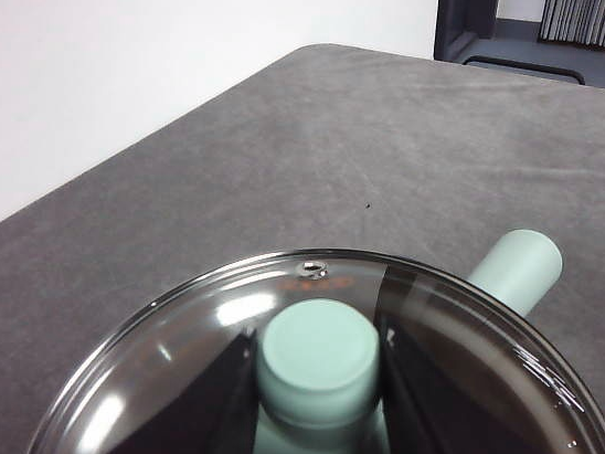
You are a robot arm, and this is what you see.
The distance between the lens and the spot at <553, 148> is 0.527 m.
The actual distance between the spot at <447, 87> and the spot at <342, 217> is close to 0.311 m.
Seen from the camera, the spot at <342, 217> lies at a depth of 0.455 m.
